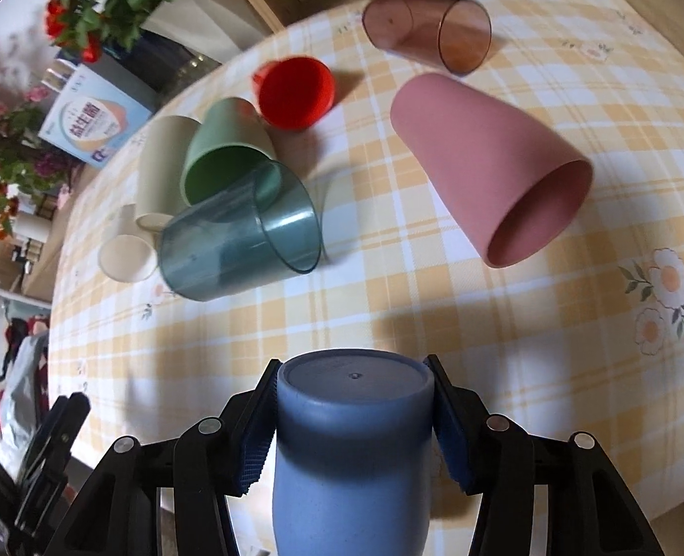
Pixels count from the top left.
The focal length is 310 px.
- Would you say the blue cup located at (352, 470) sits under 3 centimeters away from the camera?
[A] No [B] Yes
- A
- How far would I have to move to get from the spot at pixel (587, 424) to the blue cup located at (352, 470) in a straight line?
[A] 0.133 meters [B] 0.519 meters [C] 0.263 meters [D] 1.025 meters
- A
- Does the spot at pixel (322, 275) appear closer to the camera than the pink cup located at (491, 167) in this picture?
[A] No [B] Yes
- A
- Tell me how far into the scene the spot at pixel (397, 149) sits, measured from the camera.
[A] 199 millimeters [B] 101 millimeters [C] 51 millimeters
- A
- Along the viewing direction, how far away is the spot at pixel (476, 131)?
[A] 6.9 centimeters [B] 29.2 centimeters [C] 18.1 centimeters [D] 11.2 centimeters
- D
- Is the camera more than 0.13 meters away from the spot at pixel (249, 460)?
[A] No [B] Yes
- A
